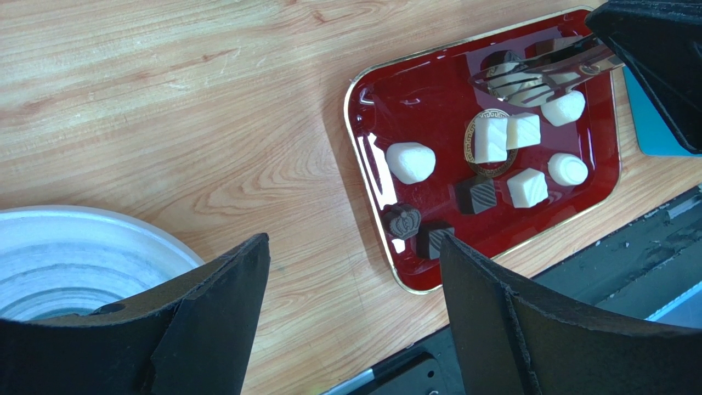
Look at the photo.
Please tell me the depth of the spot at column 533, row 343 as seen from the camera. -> around 7 cm
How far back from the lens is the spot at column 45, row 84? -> around 19 cm
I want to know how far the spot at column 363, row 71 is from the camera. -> around 23 cm
